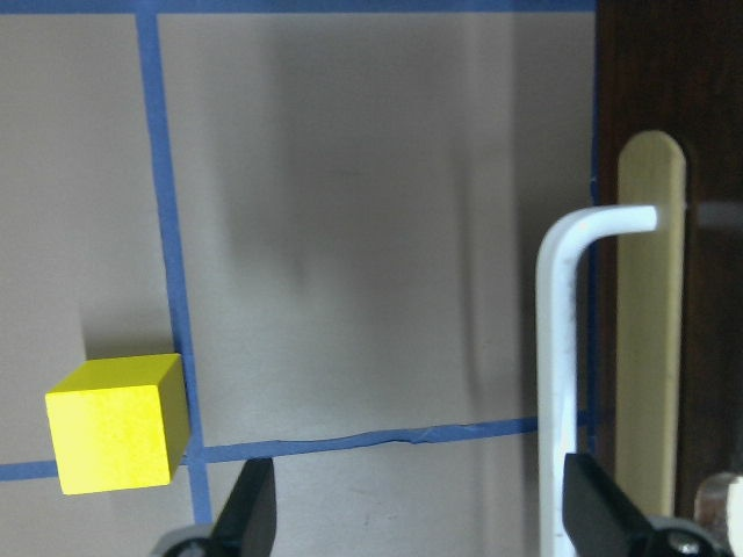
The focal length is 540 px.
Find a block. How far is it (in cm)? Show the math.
Location: (117, 414)
Endpoints: (51, 430), (187, 416)
Size in pixels = sqrt((187 - 51)**2 + (430 - 416)**2) = 137 px
Real size ~ 6.6 cm
Distance = focal length * real size / size in pixels = 540 * 6.6 / 137 = 26.0 cm
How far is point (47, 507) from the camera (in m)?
0.302
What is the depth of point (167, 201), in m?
0.282
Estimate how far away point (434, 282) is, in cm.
31.0
